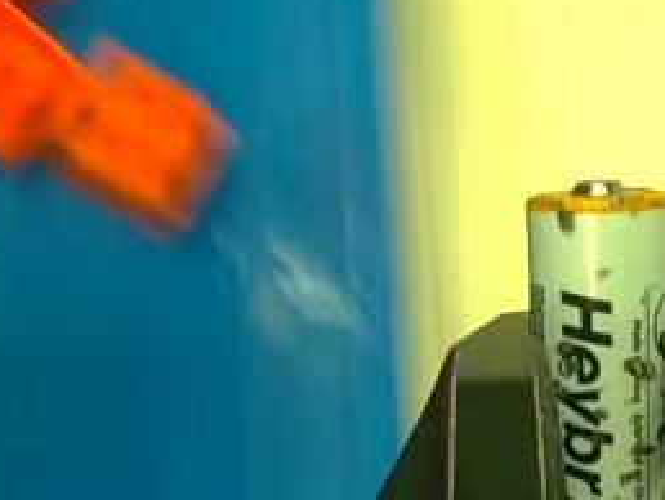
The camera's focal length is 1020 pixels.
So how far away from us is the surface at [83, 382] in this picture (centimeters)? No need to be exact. ~23 cm.
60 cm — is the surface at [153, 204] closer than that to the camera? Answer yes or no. Yes.
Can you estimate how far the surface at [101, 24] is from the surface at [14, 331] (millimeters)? ~79 mm.
